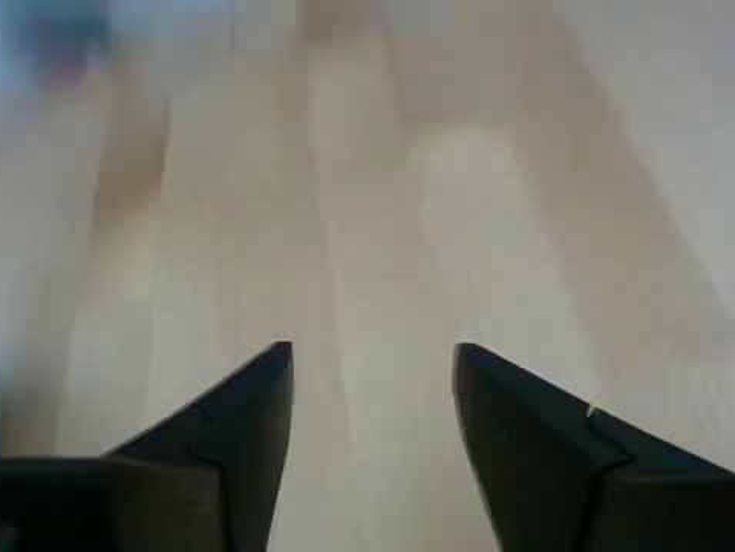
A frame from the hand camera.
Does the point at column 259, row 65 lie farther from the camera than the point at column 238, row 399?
yes
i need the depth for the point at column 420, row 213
9.2 in
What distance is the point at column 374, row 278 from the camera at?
8.8 in
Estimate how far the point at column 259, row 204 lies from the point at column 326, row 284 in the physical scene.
2.5 in
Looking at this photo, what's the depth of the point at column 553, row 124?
9.5 in
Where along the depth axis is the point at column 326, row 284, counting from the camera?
8.9 in
